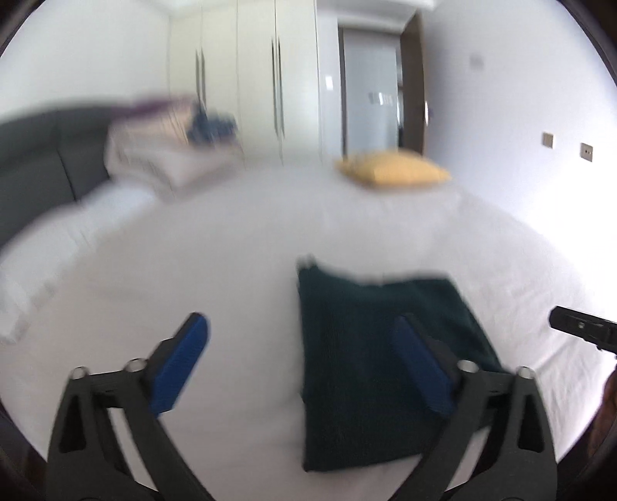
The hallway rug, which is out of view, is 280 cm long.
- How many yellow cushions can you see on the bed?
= There is one yellow cushion on the bed.
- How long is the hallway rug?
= 280 cm
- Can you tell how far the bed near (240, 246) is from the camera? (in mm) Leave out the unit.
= 538
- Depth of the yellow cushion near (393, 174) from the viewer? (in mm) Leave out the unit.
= 799
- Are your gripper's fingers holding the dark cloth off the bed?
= No, the dark cloth is lying on the bed.
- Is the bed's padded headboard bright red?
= No, it's dark grey.
